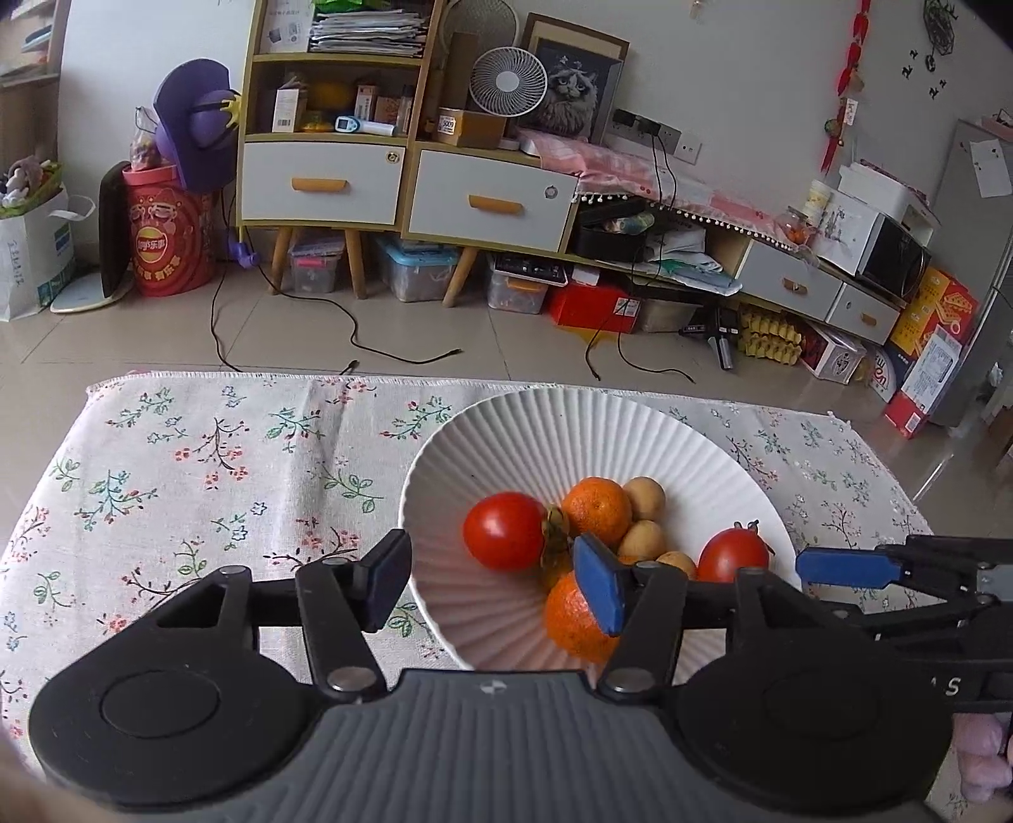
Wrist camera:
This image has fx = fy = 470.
i need the depth for the white ribbed plate
Tell me briefly. -> The depth is 27.1 cm.
Could a parallel gripper set to 5.3 cm close around the red tomato at pixel (501,524)? -> Yep
Out of the red tomato at pixel (501,524) and the red bucket, which one is the farther away? Tell me briefly. -> The red bucket is the more distant one.
